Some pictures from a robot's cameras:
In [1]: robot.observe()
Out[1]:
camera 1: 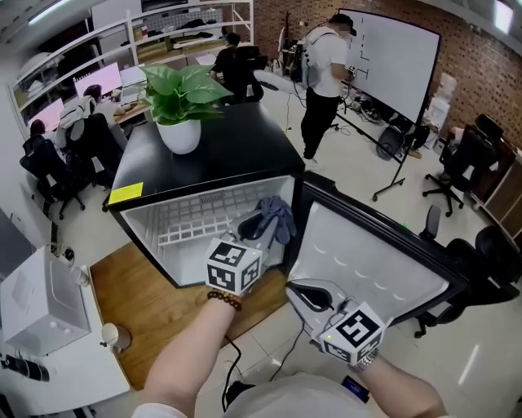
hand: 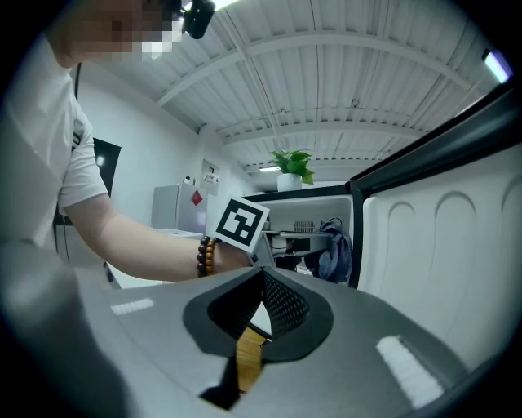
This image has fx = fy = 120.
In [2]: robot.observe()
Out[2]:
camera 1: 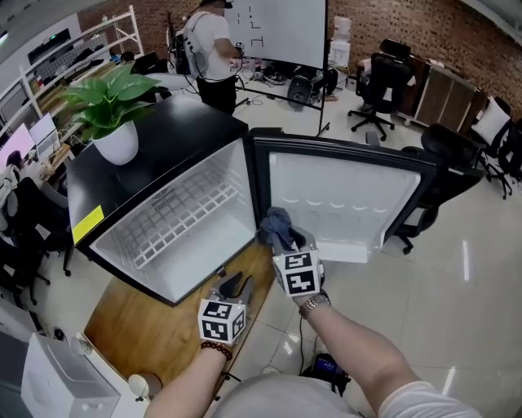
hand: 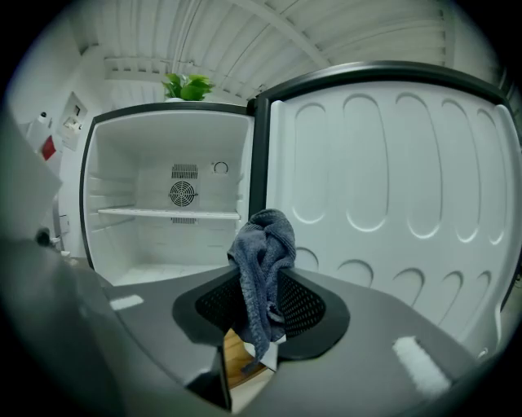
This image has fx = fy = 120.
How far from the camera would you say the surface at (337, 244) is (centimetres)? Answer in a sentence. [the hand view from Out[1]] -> The surface at (337, 244) sits about 18.5 centimeters away.
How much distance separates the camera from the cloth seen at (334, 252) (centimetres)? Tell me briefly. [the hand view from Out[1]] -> 17.9 centimeters.
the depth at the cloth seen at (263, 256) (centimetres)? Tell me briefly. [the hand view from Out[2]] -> Depth: 9.5 centimeters.
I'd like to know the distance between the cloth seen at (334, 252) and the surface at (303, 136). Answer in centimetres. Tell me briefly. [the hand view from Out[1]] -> Approximately 289.5 centimeters.
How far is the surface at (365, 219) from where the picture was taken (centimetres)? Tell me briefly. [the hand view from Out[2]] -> 10.0 centimeters, roughly.
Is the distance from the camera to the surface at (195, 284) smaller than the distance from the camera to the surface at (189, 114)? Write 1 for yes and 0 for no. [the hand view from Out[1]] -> 1
